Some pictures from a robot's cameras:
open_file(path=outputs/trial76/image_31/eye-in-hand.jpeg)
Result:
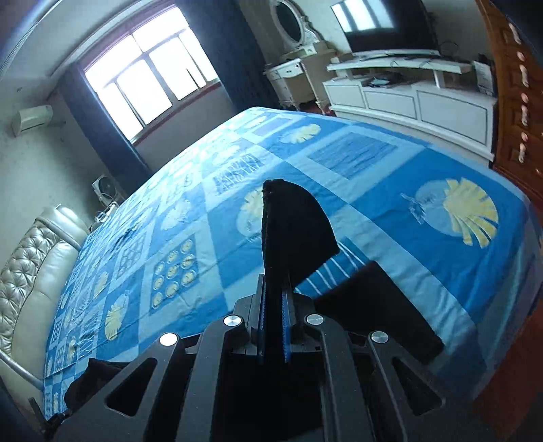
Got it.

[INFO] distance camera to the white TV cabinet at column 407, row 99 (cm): 92.7
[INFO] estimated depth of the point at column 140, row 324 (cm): 33.6
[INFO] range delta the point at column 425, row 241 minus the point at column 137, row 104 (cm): -199.6
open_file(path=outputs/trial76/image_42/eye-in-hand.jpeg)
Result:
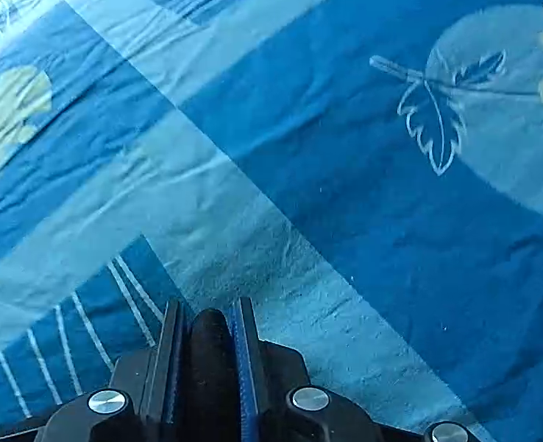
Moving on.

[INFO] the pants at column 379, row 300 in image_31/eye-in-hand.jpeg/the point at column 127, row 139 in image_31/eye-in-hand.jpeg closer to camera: pants at column 379, row 300 in image_31/eye-in-hand.jpeg
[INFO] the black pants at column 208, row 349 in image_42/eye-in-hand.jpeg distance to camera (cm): 11.5
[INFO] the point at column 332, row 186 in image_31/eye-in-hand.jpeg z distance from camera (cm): 36.6
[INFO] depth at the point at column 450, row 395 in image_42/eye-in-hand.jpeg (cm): 10.2
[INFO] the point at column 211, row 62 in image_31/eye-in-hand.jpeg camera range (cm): 206.9
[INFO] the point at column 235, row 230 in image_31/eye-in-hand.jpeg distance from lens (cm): 39.8
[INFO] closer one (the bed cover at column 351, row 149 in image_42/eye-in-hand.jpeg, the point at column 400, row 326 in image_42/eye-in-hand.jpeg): point at column 400, row 326 in image_42/eye-in-hand.jpeg
